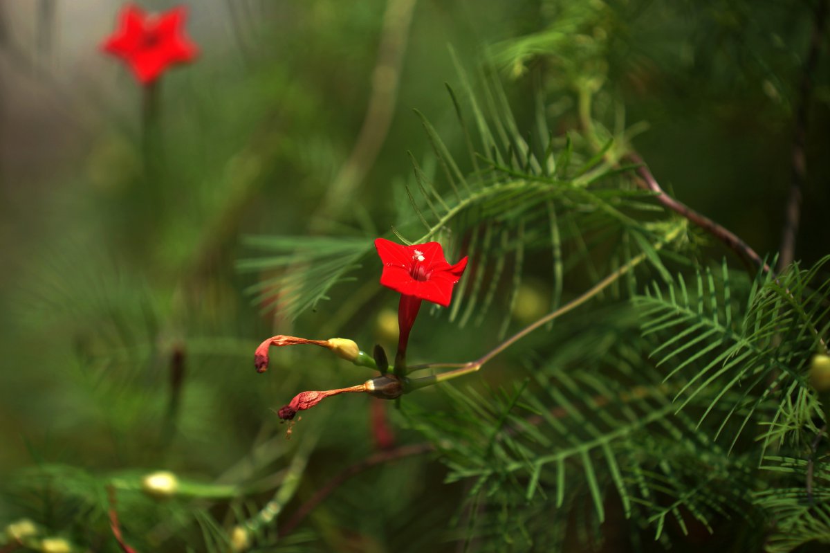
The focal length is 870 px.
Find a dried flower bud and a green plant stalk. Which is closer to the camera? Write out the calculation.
Dried flower bud: at (312, 400), depth ≈ 18.4 cm
Green plant stalk: at (530, 327), depth ≈ 21.2 cm
Comparison: 18.4 < 21.2
Answer: dried flower bud
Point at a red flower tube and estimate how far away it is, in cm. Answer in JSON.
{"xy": [416, 282], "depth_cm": 18.4}
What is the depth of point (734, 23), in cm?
28.4
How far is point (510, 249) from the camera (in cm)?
24.2
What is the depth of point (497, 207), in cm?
22.6
